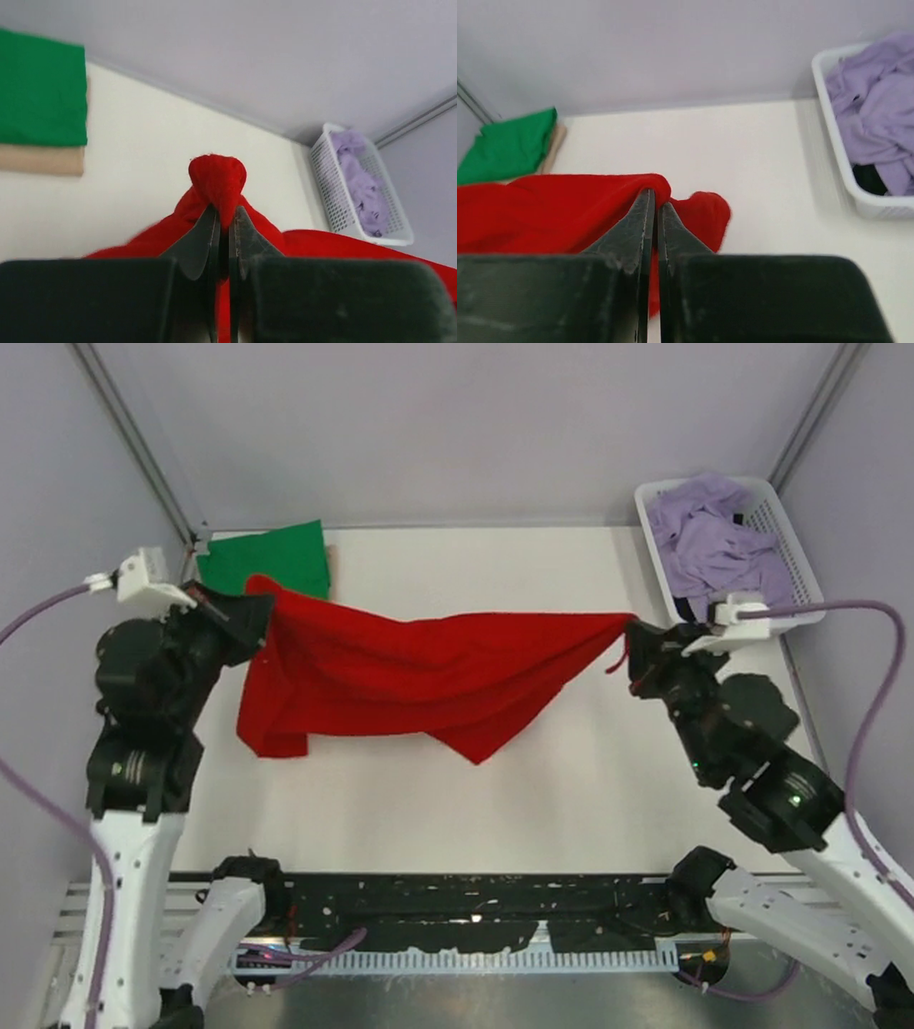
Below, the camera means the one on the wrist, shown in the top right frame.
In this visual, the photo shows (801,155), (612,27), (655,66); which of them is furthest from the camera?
(655,66)

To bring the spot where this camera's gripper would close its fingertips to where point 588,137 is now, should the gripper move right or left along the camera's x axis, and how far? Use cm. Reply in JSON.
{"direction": "left", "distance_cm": 23.3}

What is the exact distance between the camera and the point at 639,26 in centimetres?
63.6

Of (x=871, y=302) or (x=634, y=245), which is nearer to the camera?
(x=871, y=302)

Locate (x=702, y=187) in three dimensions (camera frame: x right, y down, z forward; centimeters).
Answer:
(3.0, 3.1, 59.1)

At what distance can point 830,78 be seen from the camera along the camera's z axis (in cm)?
58.7

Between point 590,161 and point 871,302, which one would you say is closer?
point 871,302

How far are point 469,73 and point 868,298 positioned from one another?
1.027 meters

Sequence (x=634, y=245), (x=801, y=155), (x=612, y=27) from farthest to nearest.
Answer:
(x=612, y=27), (x=801, y=155), (x=634, y=245)

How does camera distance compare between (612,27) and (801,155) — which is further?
(612,27)

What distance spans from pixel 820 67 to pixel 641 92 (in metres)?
0.404

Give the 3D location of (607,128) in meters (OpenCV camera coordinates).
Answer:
(-0.197, -0.109, 0.769)

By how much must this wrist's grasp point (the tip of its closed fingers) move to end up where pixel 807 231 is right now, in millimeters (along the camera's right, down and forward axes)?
(203, 77, 346)

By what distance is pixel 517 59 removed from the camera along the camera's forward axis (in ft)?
2.453

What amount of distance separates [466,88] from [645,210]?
3.284 ft

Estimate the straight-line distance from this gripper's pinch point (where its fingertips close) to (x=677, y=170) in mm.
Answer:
484

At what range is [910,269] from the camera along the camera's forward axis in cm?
43.4

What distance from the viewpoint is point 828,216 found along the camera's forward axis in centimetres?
50.5

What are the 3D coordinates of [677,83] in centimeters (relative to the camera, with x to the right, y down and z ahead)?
(-2.1, -20.9, 73.9)

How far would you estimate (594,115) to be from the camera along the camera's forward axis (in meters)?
0.822

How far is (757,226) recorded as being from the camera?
51.7 centimetres

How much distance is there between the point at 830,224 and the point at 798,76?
34.0cm

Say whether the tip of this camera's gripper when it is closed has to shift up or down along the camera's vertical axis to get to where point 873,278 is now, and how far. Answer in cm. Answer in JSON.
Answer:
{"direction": "down", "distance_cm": 12.8}

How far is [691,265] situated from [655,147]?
2.171 ft

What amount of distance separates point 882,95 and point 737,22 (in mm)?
288

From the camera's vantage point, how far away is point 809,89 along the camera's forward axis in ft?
2.287

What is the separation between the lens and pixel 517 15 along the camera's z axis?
654 millimetres
